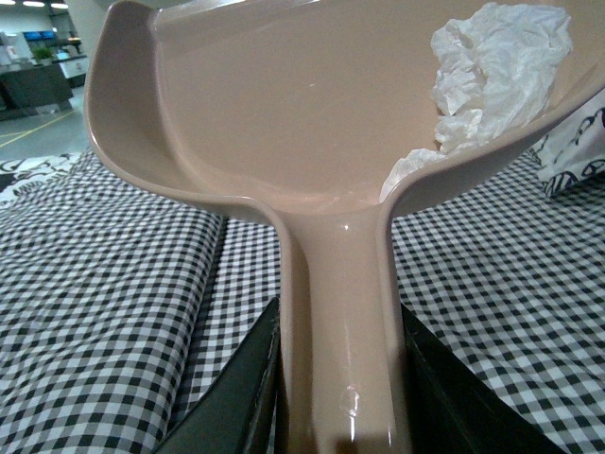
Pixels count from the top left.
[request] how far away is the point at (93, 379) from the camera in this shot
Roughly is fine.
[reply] 379 millimetres.
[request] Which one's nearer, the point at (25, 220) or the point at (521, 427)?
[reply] The point at (521, 427).
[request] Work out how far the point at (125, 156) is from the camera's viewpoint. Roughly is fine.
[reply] 165 millimetres.
